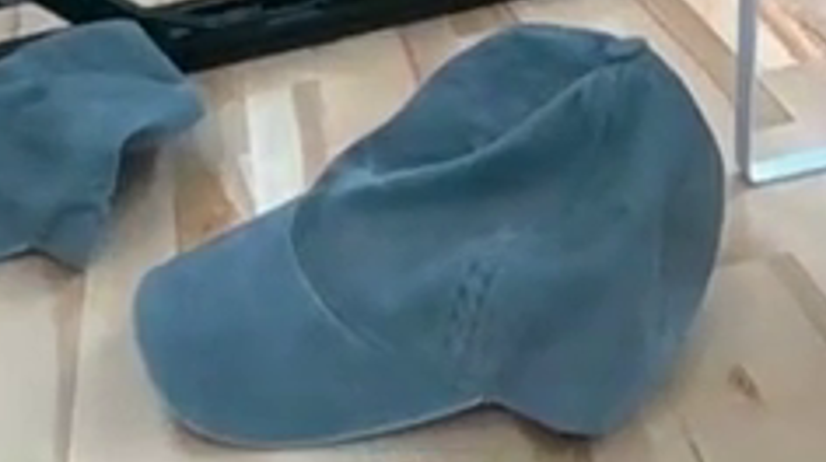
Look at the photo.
**Question:** Give your best guess for how wide the hat at pixel 481,267 is. Report lengths in cm.
**Answer:** 20.5 centimeters.

**Question:** If I'm looking through this camera, how far away is the hat at pixel 481,267? Report lengths in cm.
**Answer:** 40.6 centimeters.

